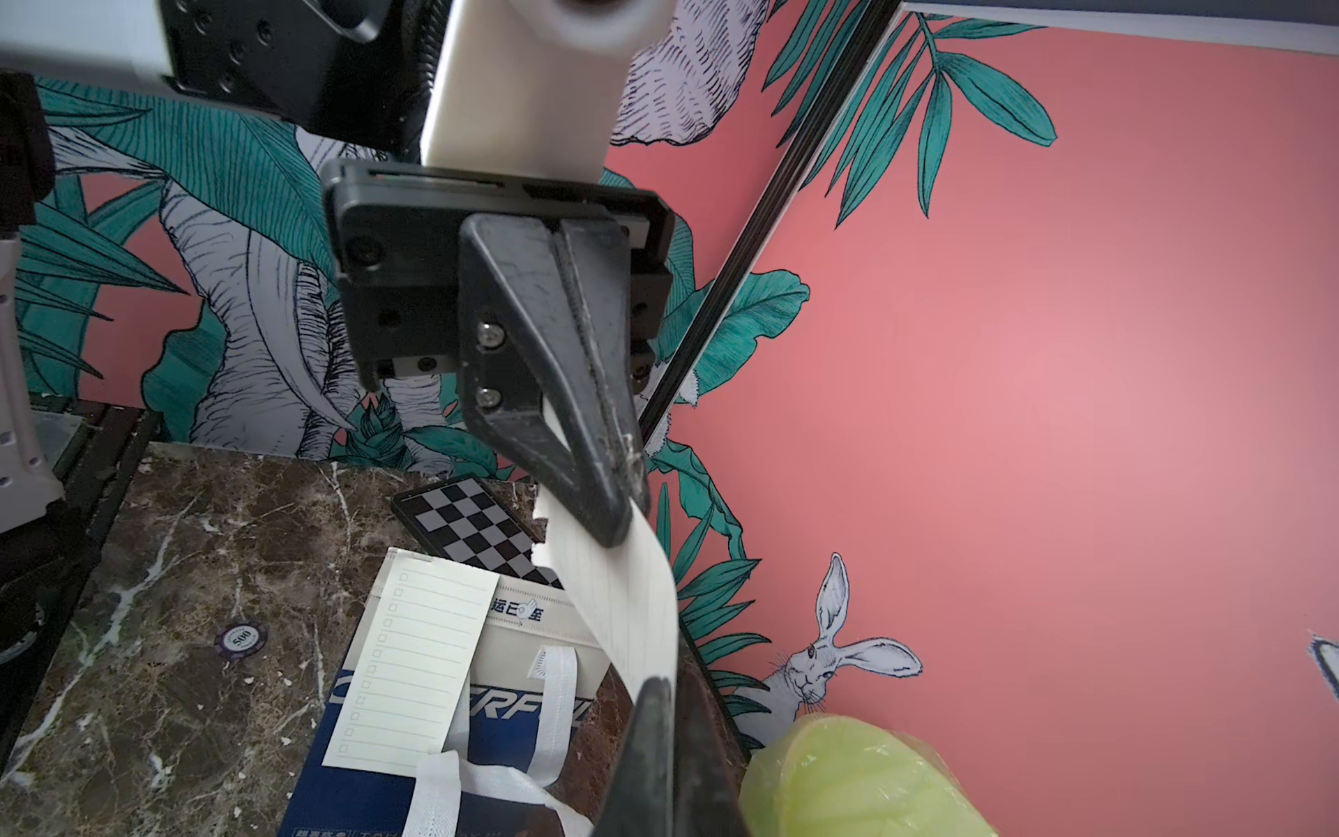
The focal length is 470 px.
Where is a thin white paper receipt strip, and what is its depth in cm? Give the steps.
Location: (411, 672)
Opposite edges: (362, 653), (462, 688)
Span in pixels = sqrt((462 - 362)^2 + (688 - 653)^2) = 106 px
True span ≈ 7.0 cm
Depth = focal length * true span / span in pixels = 470 * 7.0 / 106 = 31.0 cm
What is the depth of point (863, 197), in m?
0.727
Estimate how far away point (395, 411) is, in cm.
74.3
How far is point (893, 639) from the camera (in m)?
0.602
